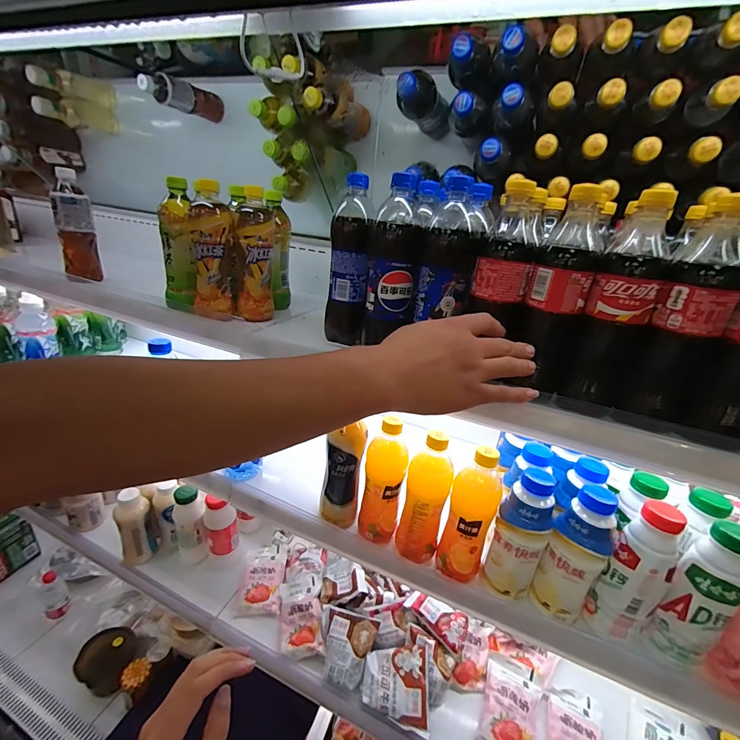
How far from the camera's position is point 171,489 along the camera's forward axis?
2.481 feet

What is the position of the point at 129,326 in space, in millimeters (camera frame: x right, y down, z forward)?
(-775, -140, 1149)

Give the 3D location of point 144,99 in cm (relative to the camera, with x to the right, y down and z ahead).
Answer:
(-71.4, -85.7, 113.0)

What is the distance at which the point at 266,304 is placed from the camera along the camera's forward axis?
0.63 metres

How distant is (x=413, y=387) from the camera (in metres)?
0.32

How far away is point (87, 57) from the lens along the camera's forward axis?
1701 mm

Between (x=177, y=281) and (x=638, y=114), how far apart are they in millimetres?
754

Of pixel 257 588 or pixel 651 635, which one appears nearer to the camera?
pixel 651 635

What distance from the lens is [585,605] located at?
18.44 inches

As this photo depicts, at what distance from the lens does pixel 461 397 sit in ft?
1.10

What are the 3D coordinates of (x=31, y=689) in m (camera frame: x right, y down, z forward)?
(-0.829, 0.783, 0.874)

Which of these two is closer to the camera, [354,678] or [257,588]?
[354,678]

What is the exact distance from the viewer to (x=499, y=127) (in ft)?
1.88

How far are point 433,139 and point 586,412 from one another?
26.39 inches

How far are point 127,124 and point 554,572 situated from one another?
159.8cm

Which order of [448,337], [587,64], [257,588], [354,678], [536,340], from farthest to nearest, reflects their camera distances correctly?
[257,588] → [354,678] → [587,64] → [536,340] → [448,337]

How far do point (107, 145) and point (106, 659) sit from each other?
1.46 meters

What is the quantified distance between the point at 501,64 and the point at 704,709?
914 mm

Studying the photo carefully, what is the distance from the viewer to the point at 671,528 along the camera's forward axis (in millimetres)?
396

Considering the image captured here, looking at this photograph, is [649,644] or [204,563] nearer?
[649,644]

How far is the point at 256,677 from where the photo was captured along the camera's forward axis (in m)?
0.84

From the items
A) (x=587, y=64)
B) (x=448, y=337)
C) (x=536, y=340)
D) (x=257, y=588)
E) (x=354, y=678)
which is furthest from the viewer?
(x=257, y=588)

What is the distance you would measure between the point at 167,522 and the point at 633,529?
83.6 centimetres
